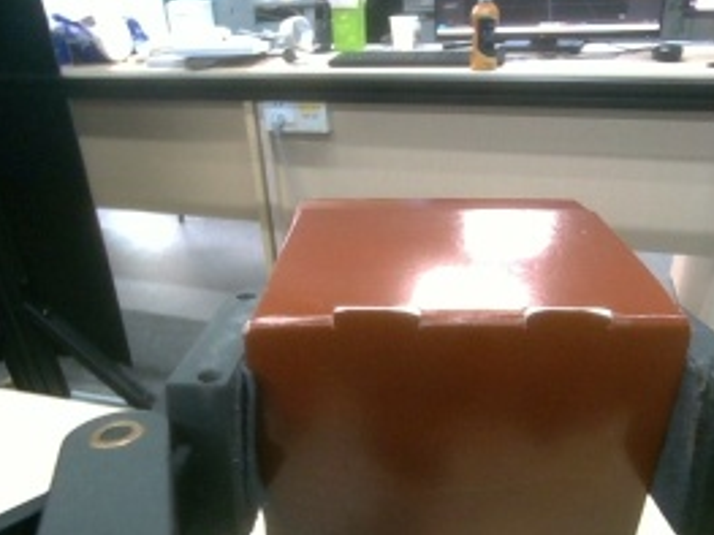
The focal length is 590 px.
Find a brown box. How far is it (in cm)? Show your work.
Location: (465, 340)
Opposite edges: (261, 403), (671, 403)
Size in the image = 671 - 261 = 410 px
True size ≈ 5.4 cm
Distance from the camera = focal length · true size / size in the image = 590 · 5.4 / 410 = 7.8 cm
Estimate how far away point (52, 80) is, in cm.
106.9
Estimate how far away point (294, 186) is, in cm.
161.0
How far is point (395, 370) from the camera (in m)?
0.07
